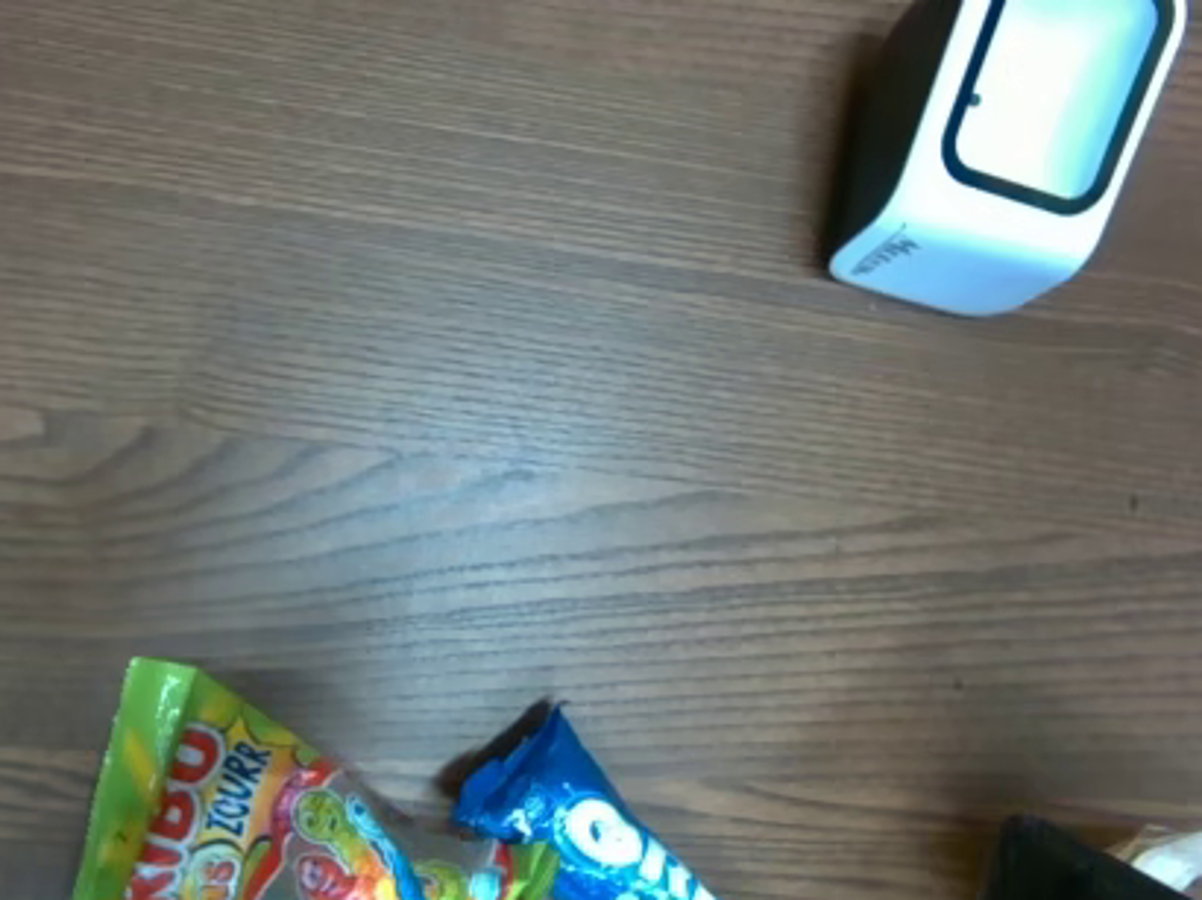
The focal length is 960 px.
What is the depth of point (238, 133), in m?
0.367
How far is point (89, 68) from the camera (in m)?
0.358
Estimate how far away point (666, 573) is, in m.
0.393
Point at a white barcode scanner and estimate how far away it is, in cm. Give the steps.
Pixel: (1018, 83)
Edges: (868, 96), (1125, 176)
Span in the image = sqrt((1125 - 868)**2 + (176 - 96)**2) = 269 px
Physical span ~ 10.3 cm
Distance = focal length * physical span / span in the image = 960 * 10.3 / 269 = 36.8 cm
